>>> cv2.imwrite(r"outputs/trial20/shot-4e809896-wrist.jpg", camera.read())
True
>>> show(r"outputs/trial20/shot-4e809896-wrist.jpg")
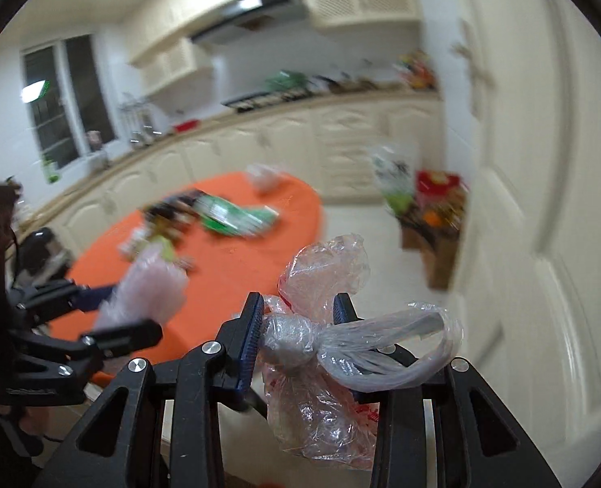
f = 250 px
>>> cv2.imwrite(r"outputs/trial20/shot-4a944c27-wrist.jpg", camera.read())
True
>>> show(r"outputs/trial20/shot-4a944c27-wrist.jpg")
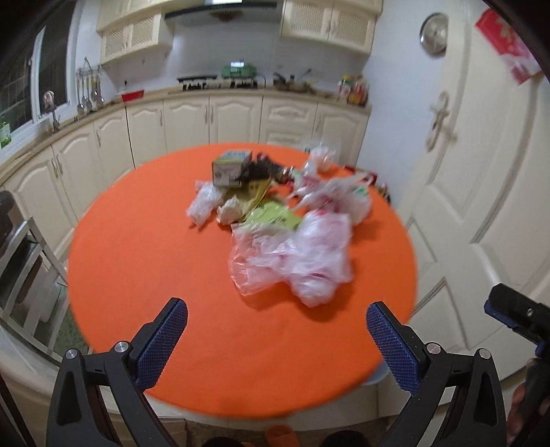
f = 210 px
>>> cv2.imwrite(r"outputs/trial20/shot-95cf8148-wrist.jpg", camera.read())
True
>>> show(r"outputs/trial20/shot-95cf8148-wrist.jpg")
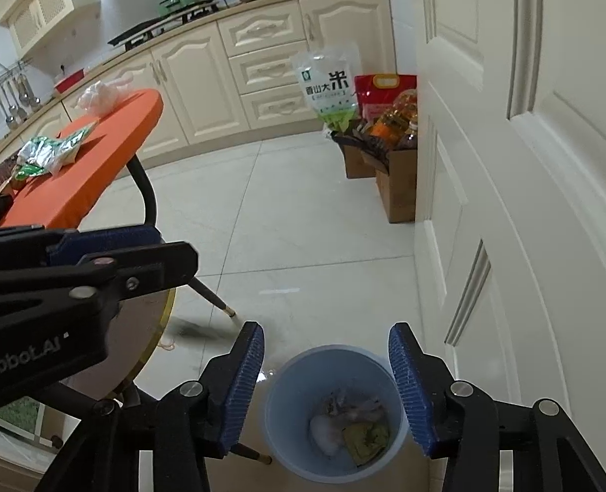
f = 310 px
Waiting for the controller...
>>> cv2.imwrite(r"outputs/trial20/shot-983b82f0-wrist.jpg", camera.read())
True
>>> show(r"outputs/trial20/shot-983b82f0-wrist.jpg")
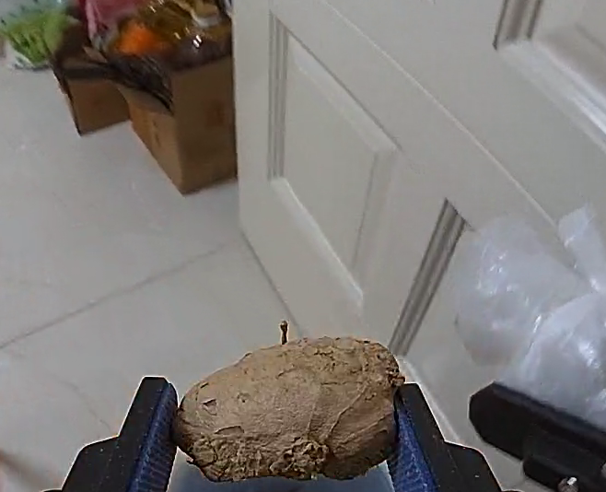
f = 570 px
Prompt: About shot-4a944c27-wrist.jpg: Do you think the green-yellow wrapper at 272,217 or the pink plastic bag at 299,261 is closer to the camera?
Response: the pink plastic bag

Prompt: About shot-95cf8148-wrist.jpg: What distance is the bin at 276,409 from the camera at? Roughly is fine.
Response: 50 cm

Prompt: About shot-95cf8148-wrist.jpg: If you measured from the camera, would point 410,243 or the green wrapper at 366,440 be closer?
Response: the green wrapper at 366,440

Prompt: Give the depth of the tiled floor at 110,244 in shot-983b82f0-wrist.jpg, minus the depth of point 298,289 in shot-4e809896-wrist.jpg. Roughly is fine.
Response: 93 cm

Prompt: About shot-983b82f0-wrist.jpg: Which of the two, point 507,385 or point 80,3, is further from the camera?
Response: point 80,3

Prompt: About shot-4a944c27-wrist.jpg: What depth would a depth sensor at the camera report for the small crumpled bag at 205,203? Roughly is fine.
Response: 31 cm

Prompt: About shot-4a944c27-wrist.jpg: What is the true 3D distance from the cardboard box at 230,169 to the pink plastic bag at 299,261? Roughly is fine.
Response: 19 cm

